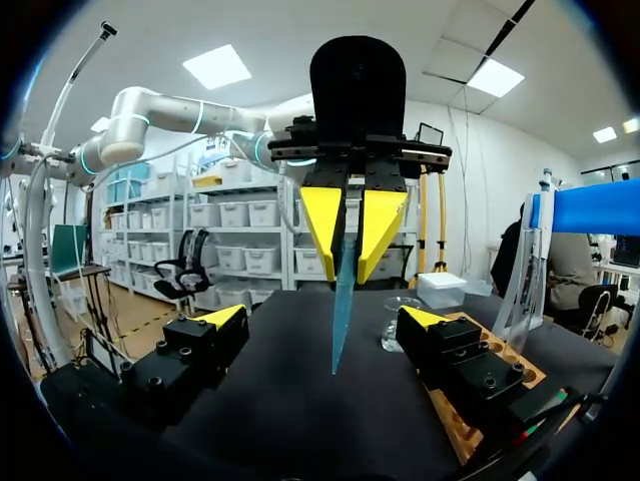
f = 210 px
- Can you tell how far the spot at (252, 298) is from the camera? Report lengths in feet. Digits only.
= 6.5
- Estimate the distance between the camera and the spot at (160, 213). Report lengths in feet. Digits only.
= 6.6
- what's the real distance the spot at (160, 213) to the spot at (165, 262)
Report lengths in feet. Digits only.
= 2.6
- How far into the scene is the spot at (183, 239), counting from the camera? Report lengths in feet. Digits only.
= 6.0
